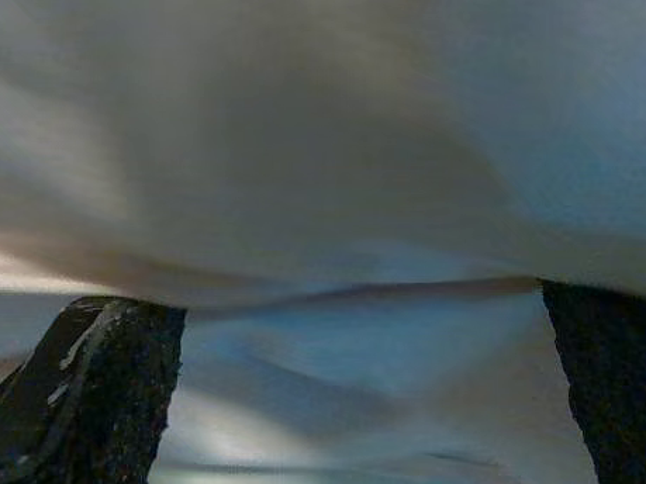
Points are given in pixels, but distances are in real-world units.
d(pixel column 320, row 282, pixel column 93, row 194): 1.4 inches
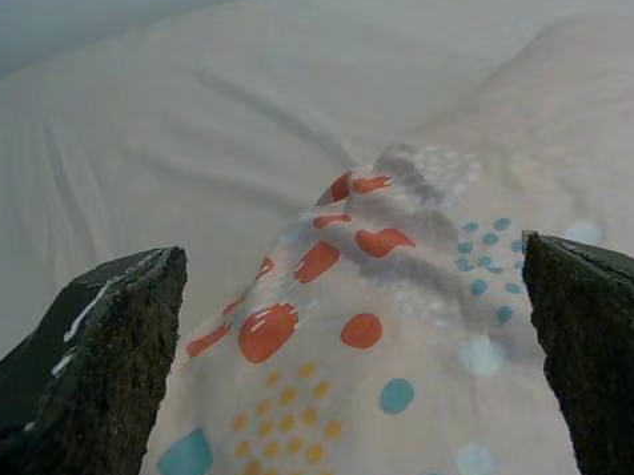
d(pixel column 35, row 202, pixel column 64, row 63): 11.5 inches
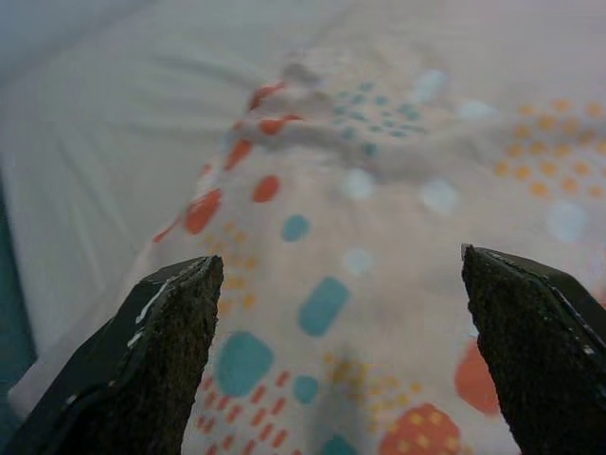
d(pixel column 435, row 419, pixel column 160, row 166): 17.9 inches
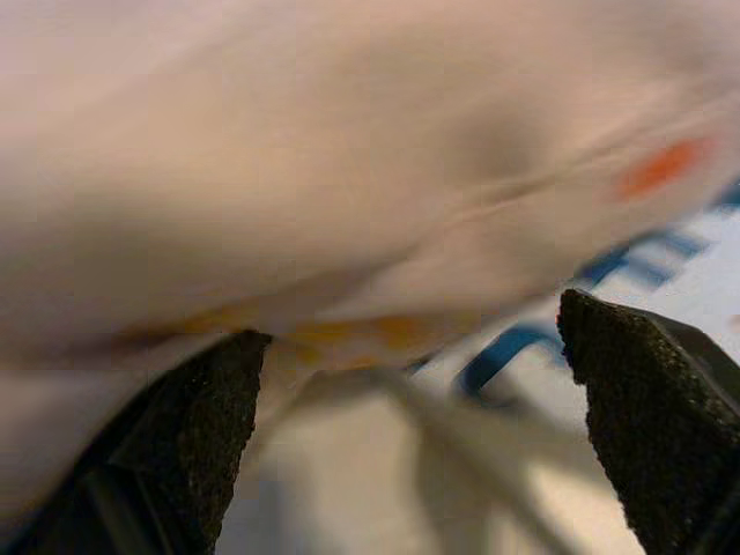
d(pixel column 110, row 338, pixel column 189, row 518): 1.1 inches
